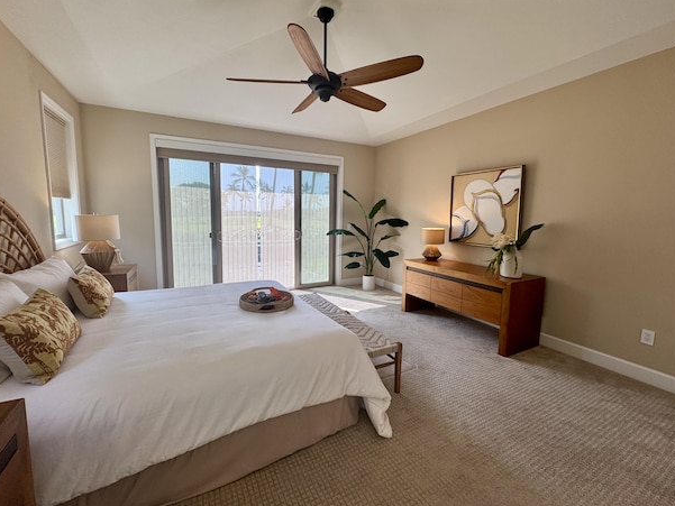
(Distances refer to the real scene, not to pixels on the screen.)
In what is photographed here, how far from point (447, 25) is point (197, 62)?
2377 millimetres

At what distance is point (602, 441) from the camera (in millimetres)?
1818

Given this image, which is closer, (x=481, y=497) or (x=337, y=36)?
(x=481, y=497)

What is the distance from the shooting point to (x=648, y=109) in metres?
2.33

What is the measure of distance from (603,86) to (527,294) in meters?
1.93

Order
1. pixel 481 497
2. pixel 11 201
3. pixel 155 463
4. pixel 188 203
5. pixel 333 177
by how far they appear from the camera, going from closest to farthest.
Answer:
pixel 155 463 → pixel 481 497 → pixel 11 201 → pixel 188 203 → pixel 333 177

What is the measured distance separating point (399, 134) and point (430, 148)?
2.01ft

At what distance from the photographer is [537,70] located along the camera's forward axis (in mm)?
2617

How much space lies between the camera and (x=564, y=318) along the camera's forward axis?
2907 millimetres

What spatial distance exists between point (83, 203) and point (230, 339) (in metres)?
3.12

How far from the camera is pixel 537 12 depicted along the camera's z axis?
2.16 metres

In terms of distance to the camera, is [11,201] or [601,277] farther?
[601,277]

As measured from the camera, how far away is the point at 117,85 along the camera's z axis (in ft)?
9.54

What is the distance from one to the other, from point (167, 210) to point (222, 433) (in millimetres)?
3427

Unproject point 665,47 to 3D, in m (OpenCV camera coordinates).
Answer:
(2.45, -1.54, 2.21)

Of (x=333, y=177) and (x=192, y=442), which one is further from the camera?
(x=333, y=177)

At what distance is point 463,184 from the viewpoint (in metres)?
3.75

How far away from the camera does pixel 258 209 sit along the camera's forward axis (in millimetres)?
4504

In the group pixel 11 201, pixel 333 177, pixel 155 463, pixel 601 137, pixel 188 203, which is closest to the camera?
pixel 155 463

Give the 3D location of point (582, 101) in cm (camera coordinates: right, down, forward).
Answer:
(223, -139, 268)

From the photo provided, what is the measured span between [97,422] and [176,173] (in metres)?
3.53

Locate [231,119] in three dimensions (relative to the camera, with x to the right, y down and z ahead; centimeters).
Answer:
(-144, -181, 385)

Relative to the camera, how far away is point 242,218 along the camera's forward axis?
4.39 meters
